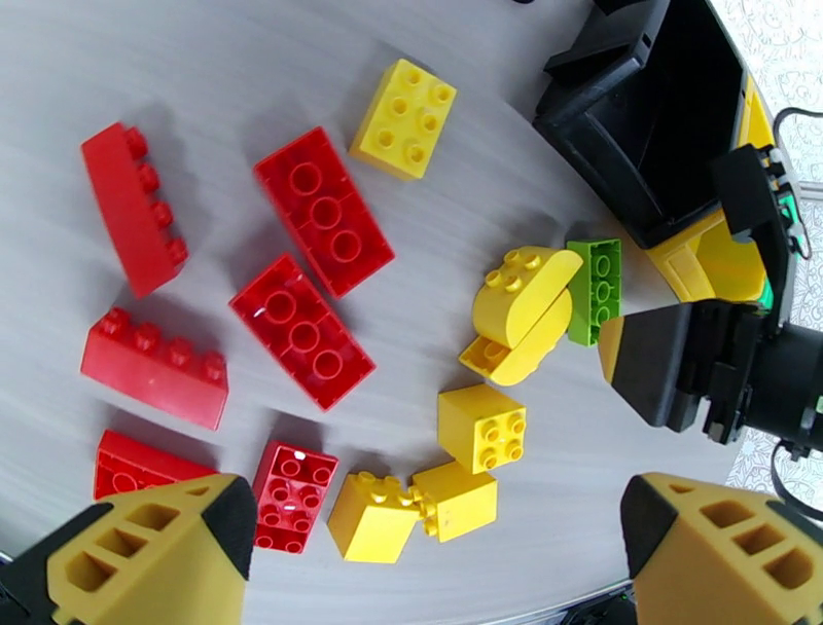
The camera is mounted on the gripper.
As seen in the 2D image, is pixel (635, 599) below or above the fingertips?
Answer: Below
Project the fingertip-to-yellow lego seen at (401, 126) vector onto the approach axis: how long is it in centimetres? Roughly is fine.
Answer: 14 cm
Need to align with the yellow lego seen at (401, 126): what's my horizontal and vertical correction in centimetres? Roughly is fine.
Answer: Left by 1 cm, up by 7 cm
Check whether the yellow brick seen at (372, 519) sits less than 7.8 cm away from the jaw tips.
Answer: Nope
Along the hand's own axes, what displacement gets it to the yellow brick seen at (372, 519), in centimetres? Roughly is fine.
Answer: Left by 3 cm, down by 10 cm, forward by 6 cm
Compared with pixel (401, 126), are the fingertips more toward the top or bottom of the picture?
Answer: Bottom
